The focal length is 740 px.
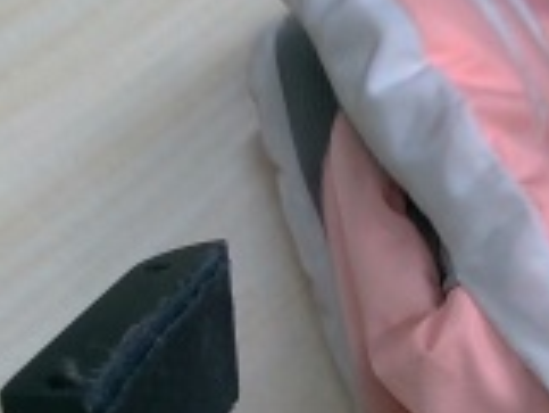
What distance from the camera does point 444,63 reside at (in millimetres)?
125

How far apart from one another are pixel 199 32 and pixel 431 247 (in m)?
0.114

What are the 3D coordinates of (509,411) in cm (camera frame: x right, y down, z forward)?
(3.2, 2.9, 9.8)

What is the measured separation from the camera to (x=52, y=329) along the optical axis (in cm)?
17.8

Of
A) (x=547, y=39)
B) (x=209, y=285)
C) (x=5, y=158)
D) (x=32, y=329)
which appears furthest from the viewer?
(x=5, y=158)

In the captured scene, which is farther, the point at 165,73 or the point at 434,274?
the point at 165,73

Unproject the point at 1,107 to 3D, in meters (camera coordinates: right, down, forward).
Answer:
(-0.066, -0.024, 0.206)

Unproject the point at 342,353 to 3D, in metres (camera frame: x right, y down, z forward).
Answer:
(0.016, 0.034, 0.170)

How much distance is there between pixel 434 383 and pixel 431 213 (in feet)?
0.094

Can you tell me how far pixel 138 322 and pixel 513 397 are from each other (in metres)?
0.052

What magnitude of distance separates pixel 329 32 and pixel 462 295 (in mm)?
47

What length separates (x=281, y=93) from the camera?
17.6 cm

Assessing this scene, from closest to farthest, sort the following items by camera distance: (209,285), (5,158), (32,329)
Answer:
(209,285) → (32,329) → (5,158)

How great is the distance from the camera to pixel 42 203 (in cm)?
19.3

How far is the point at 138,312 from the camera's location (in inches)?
3.20

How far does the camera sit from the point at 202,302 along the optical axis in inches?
3.53

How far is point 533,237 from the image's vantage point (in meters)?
0.110

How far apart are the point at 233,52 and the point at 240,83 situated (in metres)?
0.011

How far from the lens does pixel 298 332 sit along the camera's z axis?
0.177 m

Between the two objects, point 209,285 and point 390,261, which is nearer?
point 209,285

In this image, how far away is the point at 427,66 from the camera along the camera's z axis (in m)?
0.124

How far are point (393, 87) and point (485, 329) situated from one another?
0.146 feet
